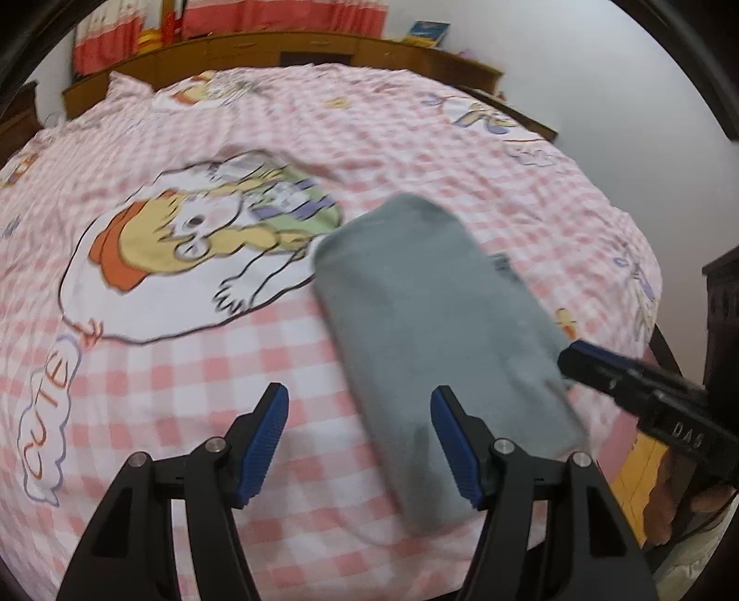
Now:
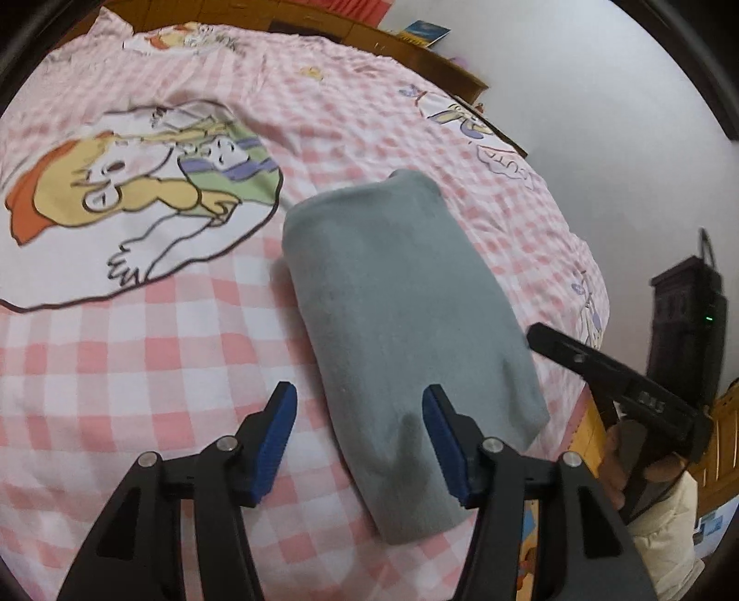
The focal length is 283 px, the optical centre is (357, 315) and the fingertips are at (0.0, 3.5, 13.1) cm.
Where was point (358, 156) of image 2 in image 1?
[400, 177]
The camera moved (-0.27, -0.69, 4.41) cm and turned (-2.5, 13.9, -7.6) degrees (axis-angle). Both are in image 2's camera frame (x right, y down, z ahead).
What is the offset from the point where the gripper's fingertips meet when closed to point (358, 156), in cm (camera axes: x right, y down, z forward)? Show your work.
In image 1: (400, 177)
Lens distortion: too large to triangulate
Depth ≈ 28.5 cm
Right of the camera ≈ 0.1 cm
Down from the camera ≈ -18.1 cm
From the fingertips = (right, down, depth) − fingertips = (0.1, -18.1, 28.5) − (0.0, 3.5, 13.1) = (0.1, -21.6, 15.4) cm
Is that point where the fingertips would close? no
